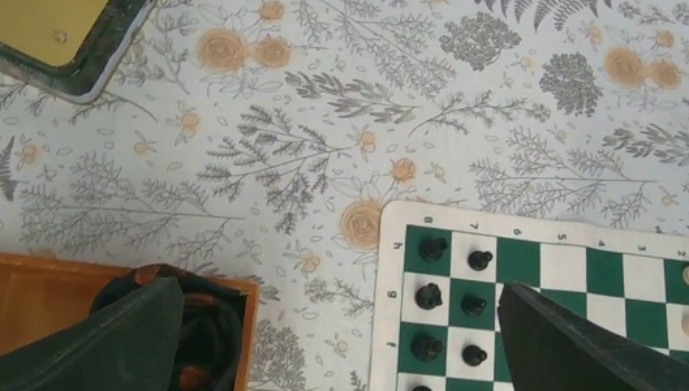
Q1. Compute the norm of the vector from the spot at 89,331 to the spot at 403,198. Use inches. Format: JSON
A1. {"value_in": 13.9}

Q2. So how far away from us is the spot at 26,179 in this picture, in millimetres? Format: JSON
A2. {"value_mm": 404}

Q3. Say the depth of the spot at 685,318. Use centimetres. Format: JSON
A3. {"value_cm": 44.4}

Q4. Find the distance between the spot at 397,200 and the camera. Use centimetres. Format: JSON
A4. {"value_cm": 43.9}

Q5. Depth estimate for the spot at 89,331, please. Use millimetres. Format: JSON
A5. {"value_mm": 101}

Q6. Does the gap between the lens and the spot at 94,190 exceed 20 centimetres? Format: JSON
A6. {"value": true}

